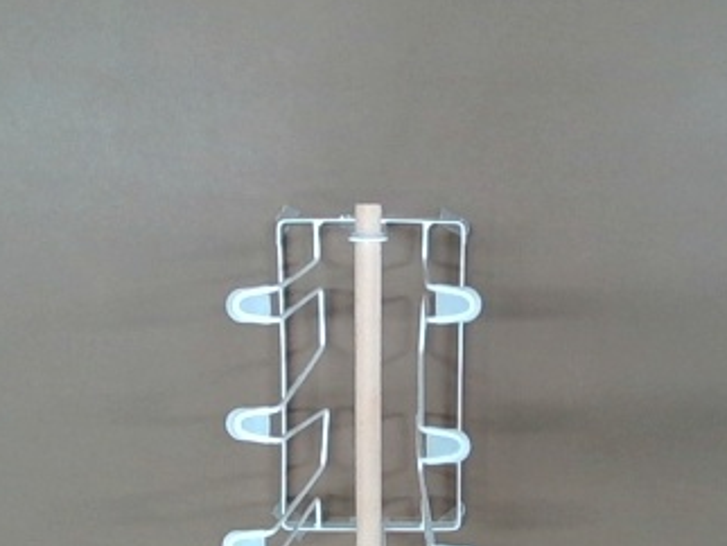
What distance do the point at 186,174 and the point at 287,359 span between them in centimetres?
15.0

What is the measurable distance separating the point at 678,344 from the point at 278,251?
0.298 metres

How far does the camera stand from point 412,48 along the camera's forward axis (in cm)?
61.8

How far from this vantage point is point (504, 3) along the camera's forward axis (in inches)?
24.14

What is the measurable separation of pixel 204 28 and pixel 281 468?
0.319 m

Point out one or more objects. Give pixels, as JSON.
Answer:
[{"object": "holder", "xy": [355, 427]}]

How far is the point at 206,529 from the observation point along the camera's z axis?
65.2 centimetres

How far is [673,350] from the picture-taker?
2.072 feet

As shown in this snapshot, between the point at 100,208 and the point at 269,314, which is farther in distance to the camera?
the point at 100,208

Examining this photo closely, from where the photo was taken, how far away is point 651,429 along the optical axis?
0.637 metres

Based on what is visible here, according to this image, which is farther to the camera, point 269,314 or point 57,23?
point 57,23

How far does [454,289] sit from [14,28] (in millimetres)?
374

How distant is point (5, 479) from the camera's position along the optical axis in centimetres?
65.2

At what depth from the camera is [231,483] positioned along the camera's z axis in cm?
64.9

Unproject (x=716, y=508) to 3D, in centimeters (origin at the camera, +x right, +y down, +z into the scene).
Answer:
(26.7, 17.8, 64.1)

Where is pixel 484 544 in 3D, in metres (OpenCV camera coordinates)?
(0.091, 0.206, 0.648)

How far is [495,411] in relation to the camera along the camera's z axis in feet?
2.095

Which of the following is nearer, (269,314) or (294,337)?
(269,314)
